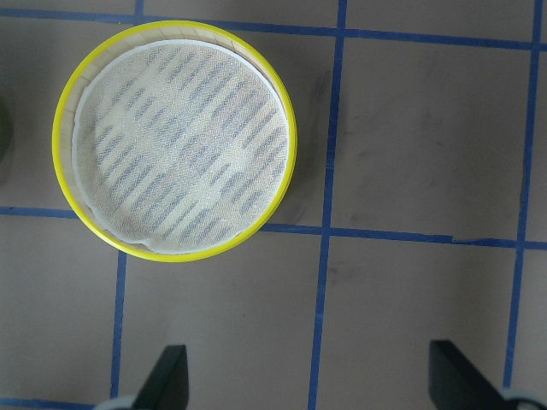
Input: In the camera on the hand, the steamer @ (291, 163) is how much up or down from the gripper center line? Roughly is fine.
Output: up by 0.08 m
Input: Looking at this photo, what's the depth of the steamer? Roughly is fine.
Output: approx. 0.38 m
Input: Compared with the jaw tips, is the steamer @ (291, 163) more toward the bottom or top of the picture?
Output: top
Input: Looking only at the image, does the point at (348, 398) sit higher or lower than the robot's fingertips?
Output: lower
